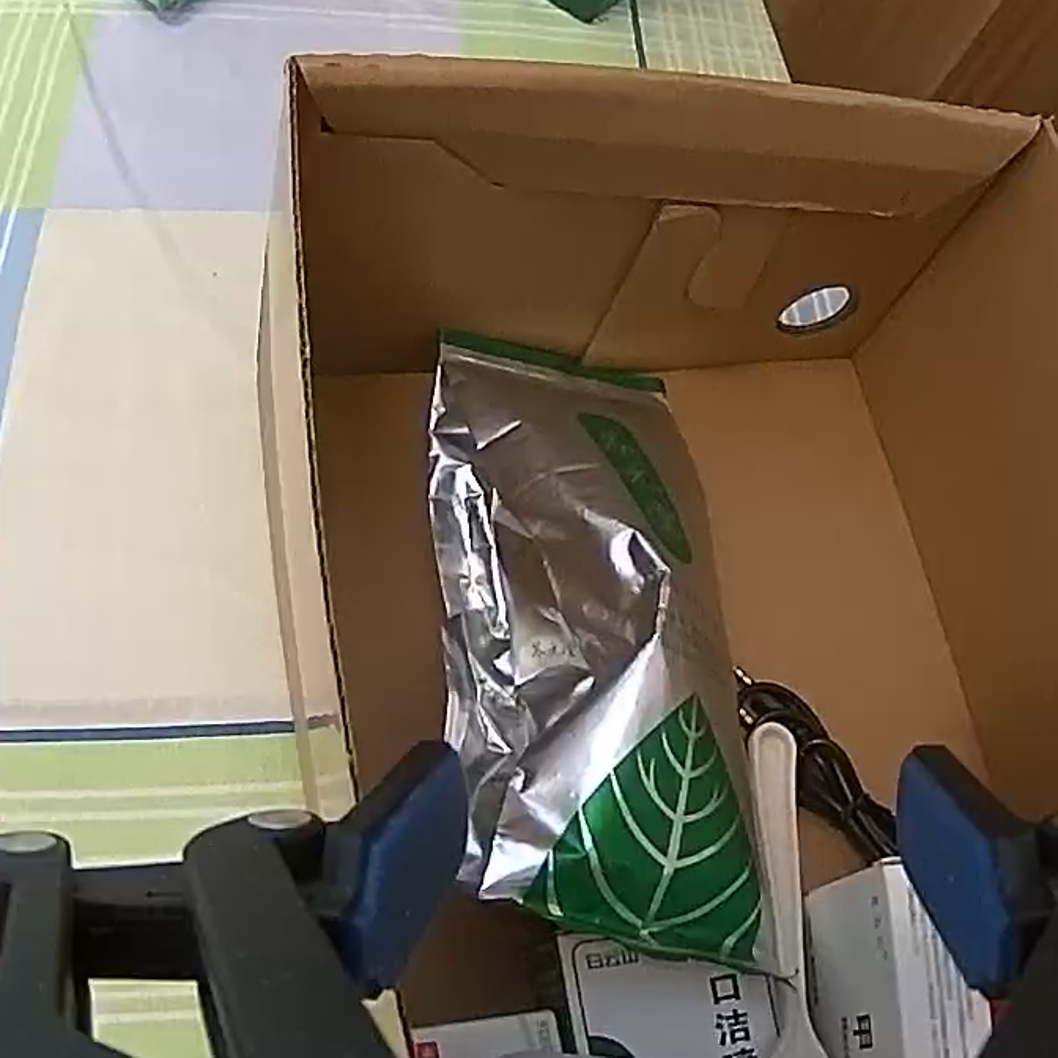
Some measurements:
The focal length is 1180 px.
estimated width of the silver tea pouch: 2.8 inches
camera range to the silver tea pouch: 11.0 inches
